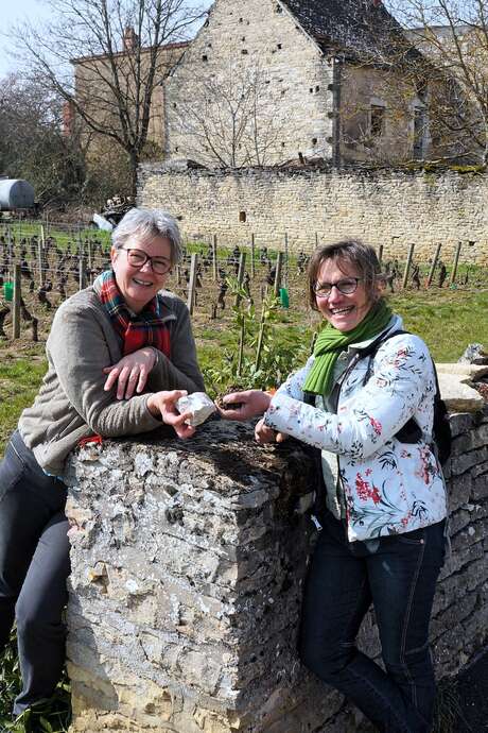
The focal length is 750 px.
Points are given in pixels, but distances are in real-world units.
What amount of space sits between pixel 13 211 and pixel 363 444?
96.6ft

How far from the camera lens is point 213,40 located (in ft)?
94.8

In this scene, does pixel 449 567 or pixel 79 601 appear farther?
pixel 449 567

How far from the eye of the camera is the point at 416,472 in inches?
88.7

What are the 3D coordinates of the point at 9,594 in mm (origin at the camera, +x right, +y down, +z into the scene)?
(-877, 849, 2809)

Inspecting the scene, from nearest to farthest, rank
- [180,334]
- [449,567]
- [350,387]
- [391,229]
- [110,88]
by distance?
[350,387] → [180,334] → [449,567] → [391,229] → [110,88]

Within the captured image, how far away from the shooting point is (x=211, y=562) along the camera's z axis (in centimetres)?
228

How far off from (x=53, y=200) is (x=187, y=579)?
33.3m

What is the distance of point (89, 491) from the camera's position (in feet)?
8.32

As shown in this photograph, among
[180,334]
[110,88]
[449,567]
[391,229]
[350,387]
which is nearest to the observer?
[350,387]

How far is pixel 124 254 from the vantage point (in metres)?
2.54

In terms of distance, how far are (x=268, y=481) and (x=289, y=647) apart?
0.60 metres

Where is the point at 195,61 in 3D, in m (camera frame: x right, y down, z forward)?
(-1.89, -11.92, 29.41)

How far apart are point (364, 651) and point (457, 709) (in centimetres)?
61

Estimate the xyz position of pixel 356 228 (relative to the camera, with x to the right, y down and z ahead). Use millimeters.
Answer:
(3389, -4121, 22578)

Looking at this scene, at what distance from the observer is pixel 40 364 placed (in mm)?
9094

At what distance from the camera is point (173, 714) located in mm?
2459

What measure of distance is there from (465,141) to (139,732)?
24.7m

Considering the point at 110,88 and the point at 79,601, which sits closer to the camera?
the point at 79,601

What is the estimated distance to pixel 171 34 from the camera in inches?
1275

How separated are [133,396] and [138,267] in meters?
0.44

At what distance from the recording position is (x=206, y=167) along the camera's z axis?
1145 inches
